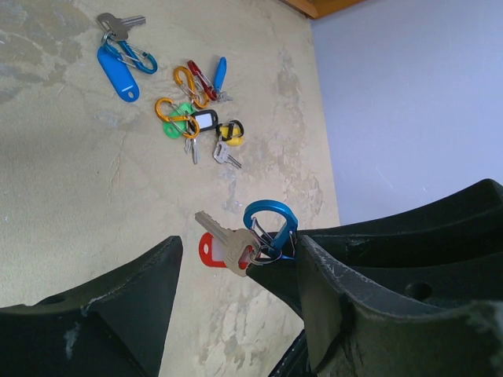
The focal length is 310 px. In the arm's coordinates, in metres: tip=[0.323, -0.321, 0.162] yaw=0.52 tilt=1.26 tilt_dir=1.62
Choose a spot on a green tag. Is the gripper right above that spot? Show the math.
Green tag: pixel (171, 133)
Where the gripper would land: (225, 242)
Offset right in the image ≈ 0.072 m (measured parallel to the ground, though from here the point appears left of the landing spot)
Offset up in the image ≈ 0.110 m
Image right, in the arm's axes = (cos(yaw), sin(yaw)) = (cos(0.52), sin(0.52)) = (0.868, 0.497)
Image up, in the arm's axes = (-sin(yaw), cos(yaw)) = (-0.497, 0.868)
Move = offset right · image right + offset up · image up = 0.072 · (0.868, 0.497) + 0.110 · (-0.497, 0.868) = (0.008, 0.131) m
Goal = tip + move = (0.323, -0.321) + (0.008, 0.131) = (0.331, -0.190) m
Length of the move = √(0.008² + 0.131²) = 0.131 m
Lined up (within 0.02 m)? 0.131 ≥ 0.02, so no
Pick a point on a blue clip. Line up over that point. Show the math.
Blue clip: pixel (131, 50)
Where the gripper would land: (225, 242)
Offset right in the image ≈ 0.016 m (measured parallel to the ground, though from here the point appears left of the landing spot)
Offset up in the image ≈ 0.167 m
Image right, in the arm's axes = (cos(yaw), sin(yaw)) = (cos(0.52), sin(0.52)) = (0.868, 0.497)
Image up, in the arm's axes = (-sin(yaw), cos(yaw)) = (-0.497, 0.868)
Move = offset right · image right + offset up · image up = 0.016 · (0.868, 0.497) + 0.167 · (-0.497, 0.868) = (-0.069, 0.153) m
Goal = tip + move = (0.323, -0.321) + (-0.069, 0.153) = (0.254, -0.168) m
Length of the move = √((-0.069)² + 0.153²) = 0.168 m
Lined up before moving (within 0.02 m)? 0.168 ≥ 0.02, so no
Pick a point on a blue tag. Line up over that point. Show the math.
Blue tag: pixel (118, 72)
Where the gripper would land: (225, 242)
Offset right in the image ≈ 0.009 m (measured parallel to the ground, though from here the point appears left of the landing spot)
Offset up in the image ≈ 0.144 m
Image right, in the arm's axes = (cos(yaw), sin(yaw)) = (cos(0.52), sin(0.52)) = (0.868, 0.497)
Image up, in the arm's axes = (-sin(yaw), cos(yaw)) = (-0.497, 0.868)
Move = offset right · image right + offset up · image up = 0.009 · (0.868, 0.497) + 0.144 · (-0.497, 0.868) = (-0.064, 0.129) m
Goal = tip + move = (0.323, -0.321) + (-0.064, 0.129) = (0.259, -0.192) m
Length of the move = √((-0.064)² + 0.129²) = 0.144 m
Lined up before moving (within 0.02 m)? 0.144 ≥ 0.02, so no
